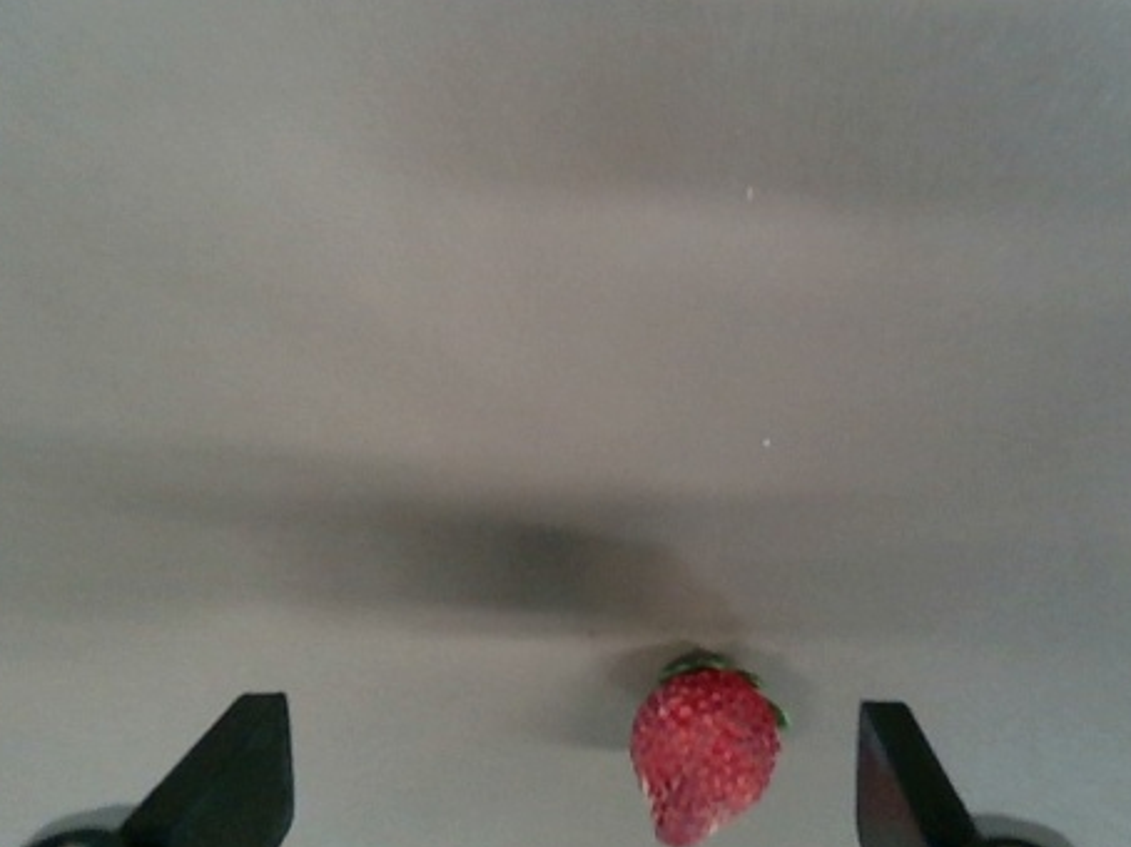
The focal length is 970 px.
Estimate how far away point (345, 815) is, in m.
0.225
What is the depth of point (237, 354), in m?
0.173
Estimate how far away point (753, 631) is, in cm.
20.8
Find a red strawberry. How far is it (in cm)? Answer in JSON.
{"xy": [703, 738], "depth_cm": 19.0}
